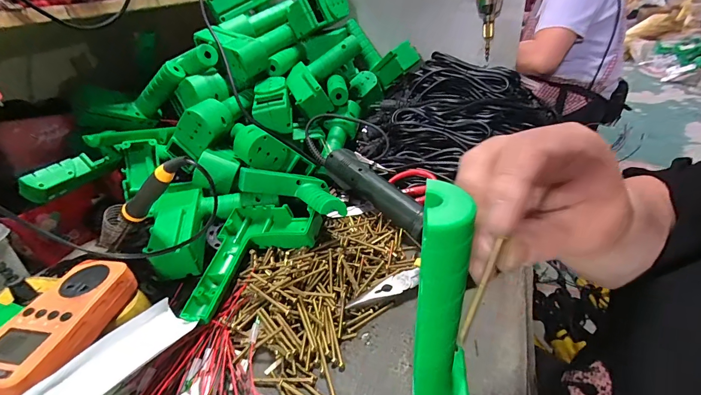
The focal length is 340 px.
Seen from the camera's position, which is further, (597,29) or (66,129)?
(597,29)

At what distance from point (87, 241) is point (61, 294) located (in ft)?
0.77

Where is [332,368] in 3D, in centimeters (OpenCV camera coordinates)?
(-1.6, 15.2, 30.1)

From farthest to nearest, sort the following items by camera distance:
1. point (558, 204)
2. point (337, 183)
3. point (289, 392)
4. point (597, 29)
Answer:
point (597, 29)
point (337, 183)
point (289, 392)
point (558, 204)

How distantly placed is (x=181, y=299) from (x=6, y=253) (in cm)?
25.8

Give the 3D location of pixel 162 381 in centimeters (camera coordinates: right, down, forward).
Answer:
(-16.5, 16.2, 29.8)

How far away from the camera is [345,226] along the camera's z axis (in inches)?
17.69

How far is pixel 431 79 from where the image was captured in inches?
24.06

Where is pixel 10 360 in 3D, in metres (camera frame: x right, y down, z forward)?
(-0.264, 0.126, 0.263)

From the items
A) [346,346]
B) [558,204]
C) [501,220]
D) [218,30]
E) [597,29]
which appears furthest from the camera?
[597,29]

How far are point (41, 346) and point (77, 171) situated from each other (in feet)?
0.88

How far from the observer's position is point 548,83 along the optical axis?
1183 mm

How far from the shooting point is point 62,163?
0.45 metres

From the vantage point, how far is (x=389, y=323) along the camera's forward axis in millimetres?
333

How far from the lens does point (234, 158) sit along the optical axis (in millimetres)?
475

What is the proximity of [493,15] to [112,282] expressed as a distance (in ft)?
2.26

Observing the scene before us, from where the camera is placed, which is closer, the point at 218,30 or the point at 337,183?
the point at 337,183

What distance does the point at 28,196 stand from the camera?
1.445ft

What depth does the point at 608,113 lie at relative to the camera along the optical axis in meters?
1.17

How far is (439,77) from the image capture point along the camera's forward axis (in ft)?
2.00

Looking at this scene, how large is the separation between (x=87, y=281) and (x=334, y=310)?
0.24 metres

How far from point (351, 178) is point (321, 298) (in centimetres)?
18.7

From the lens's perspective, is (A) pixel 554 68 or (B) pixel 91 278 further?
(A) pixel 554 68
